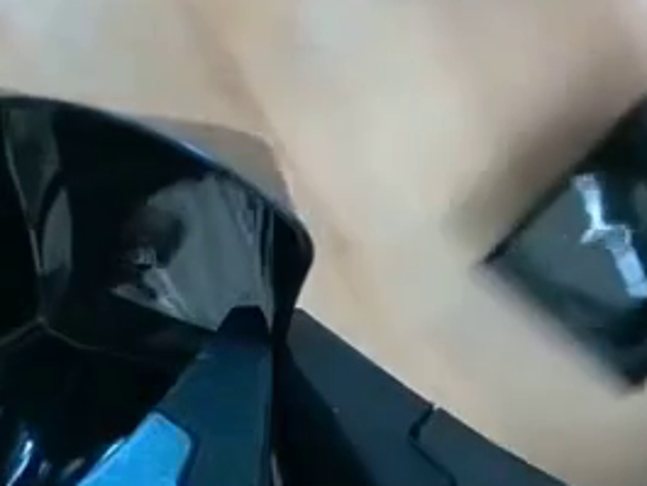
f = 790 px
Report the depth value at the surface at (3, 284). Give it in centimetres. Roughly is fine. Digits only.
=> 13
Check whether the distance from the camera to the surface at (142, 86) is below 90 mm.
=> no
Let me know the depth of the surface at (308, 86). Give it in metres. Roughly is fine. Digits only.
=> 0.20
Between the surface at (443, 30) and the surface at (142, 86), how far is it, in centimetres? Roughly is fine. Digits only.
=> 8
